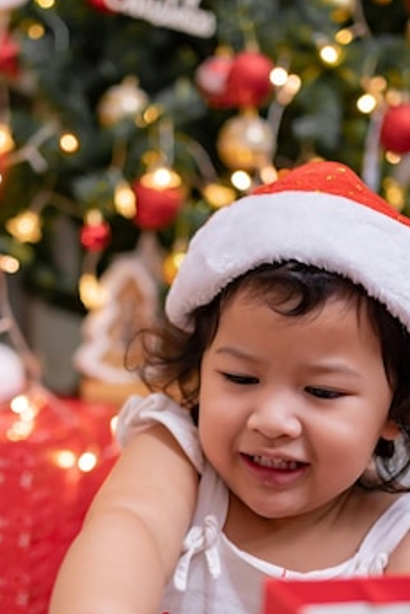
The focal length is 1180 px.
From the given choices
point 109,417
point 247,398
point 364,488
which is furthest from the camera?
point 109,417

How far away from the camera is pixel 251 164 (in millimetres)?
2216

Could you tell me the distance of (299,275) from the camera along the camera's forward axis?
1.04m

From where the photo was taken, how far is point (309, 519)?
3.88 feet

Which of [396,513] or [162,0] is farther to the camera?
[162,0]

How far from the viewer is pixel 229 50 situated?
229 cm

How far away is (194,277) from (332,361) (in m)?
0.17

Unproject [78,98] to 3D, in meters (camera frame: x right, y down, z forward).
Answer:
(-0.25, -0.42, 2.37)

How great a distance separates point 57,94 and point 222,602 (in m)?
1.40

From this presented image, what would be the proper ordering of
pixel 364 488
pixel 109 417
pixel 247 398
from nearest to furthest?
pixel 247 398 < pixel 364 488 < pixel 109 417

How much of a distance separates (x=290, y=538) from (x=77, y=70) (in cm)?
148

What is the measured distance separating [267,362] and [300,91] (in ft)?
4.44

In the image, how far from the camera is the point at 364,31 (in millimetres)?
2371

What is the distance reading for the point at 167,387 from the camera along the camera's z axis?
1.30 m

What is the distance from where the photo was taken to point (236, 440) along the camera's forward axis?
40.9 inches

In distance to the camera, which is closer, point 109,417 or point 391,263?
point 391,263

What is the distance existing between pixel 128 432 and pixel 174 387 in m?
0.21

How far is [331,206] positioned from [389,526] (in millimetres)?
314

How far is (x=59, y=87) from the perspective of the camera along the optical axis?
92.4 inches

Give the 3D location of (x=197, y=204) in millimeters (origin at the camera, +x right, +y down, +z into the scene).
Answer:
(-14, -195, 2274)

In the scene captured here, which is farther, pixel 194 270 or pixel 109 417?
pixel 109 417

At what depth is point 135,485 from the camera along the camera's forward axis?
41.5 inches

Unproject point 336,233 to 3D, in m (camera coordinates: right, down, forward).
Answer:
(0.12, -0.06, 1.05)
